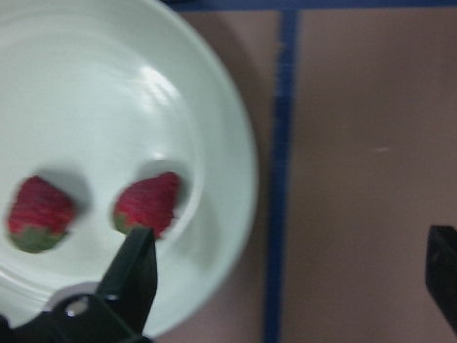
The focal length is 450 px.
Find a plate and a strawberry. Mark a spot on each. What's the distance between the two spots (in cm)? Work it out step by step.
Plate: pixel (78, 83), depth ≈ 21.8 cm
Strawberry: pixel (42, 213), depth ≈ 21.2 cm
Gap across the image ≈ 6.3 cm
Depth gap = 21.8 − 21.2 = 0.6 cm
Straight-line distance = √(gap across the image² + depth gap²) = √(6.3² + 0.6²) = 6.3 cm
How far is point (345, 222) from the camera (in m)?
0.232
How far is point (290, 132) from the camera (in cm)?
22.0
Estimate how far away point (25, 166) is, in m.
0.233
